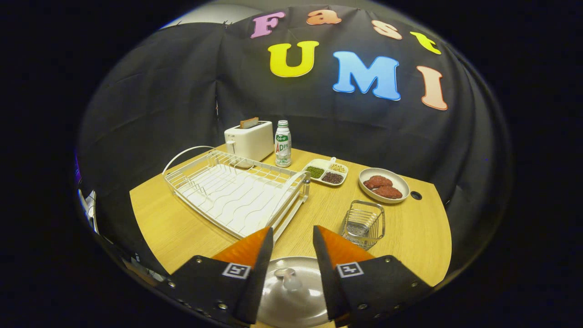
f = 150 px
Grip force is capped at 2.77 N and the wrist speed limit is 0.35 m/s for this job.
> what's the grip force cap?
2.77 N
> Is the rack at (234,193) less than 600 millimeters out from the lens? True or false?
True.
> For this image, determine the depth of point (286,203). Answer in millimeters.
Roughly 278 millimeters.
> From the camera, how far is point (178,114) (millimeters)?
Roughly 617 millimeters.
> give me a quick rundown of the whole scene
A two-jaw gripper with black and orange fingers is facing a light wood table with a dish rack, a toaster, a bottle, a divided tray of food, a bowl of reddish-brown items and a small wire basket. A round metal lid or dish sits between the fingers. Behind the table is a black curtain with colourful letters spelling Fast UMI.
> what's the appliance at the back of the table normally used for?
It's normally used for toasting slices of bread.
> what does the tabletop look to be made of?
Light wood or wood laminate
